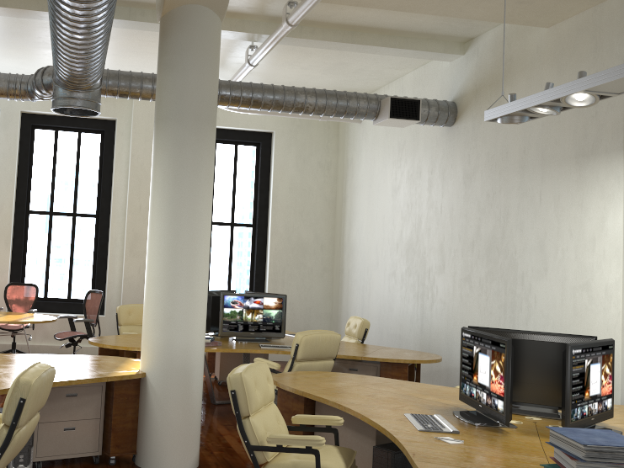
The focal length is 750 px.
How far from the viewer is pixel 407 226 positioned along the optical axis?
10595mm

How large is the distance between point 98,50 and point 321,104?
3.36 m

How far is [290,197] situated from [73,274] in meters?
8.04

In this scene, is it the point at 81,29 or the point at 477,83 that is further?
the point at 477,83

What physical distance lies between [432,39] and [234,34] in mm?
2406

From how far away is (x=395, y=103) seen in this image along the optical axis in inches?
354

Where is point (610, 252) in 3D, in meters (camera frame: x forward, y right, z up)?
(6.86, 2.51, -0.15)

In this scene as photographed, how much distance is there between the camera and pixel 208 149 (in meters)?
5.98

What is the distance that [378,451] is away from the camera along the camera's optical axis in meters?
5.40

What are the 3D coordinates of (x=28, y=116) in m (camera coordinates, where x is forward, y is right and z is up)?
(11.85, -4.70, 1.96)

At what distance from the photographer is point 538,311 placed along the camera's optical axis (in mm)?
7752

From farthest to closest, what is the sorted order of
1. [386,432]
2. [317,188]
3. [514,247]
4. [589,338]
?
1. [317,188]
2. [514,247]
3. [589,338]
4. [386,432]

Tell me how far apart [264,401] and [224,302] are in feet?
13.1

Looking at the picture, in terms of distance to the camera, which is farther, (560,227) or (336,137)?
(336,137)

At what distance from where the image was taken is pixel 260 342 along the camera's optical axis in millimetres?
8633

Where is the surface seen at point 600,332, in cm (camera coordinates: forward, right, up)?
(693, 244, -84)

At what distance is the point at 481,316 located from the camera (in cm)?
872

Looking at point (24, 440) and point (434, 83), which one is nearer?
point (24, 440)

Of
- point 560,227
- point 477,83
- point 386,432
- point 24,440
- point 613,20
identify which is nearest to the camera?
point 24,440

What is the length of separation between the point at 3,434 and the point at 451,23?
6.76 meters

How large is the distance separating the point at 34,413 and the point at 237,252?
17.2 meters

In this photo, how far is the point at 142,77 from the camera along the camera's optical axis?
8.23 metres

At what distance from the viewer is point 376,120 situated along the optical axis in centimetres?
920
